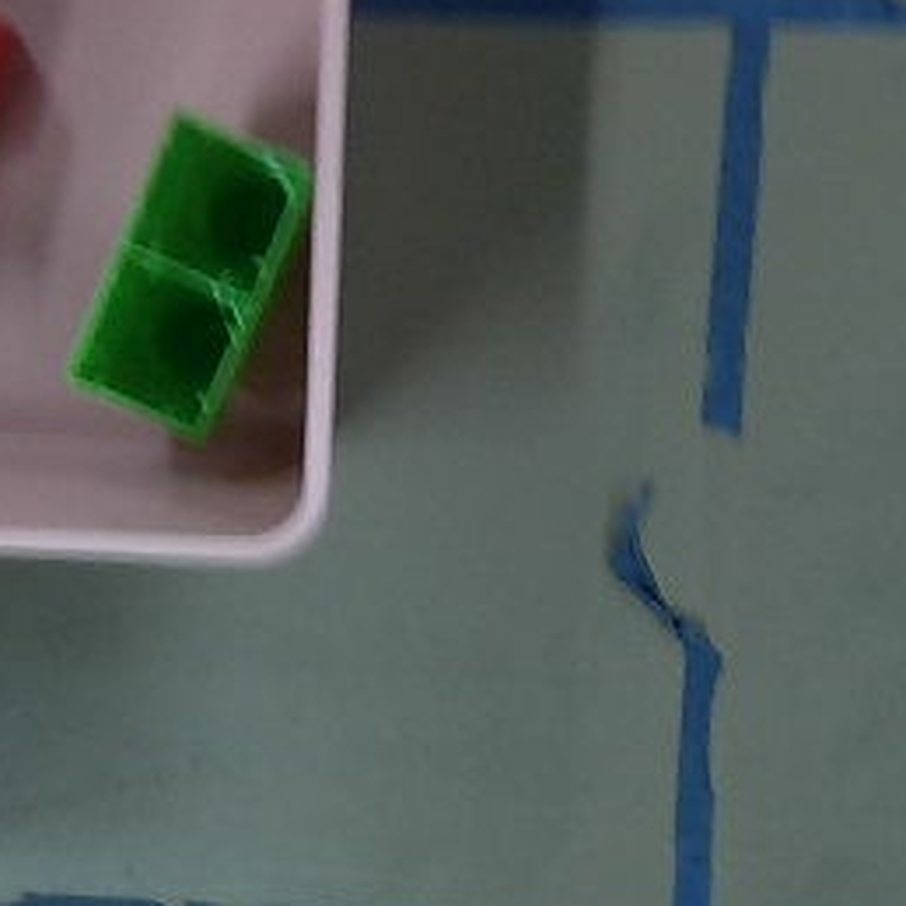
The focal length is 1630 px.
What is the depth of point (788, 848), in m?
0.419
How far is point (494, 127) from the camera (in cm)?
39.1
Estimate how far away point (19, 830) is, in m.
0.422
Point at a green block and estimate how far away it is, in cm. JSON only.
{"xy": [215, 232], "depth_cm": 36.3}
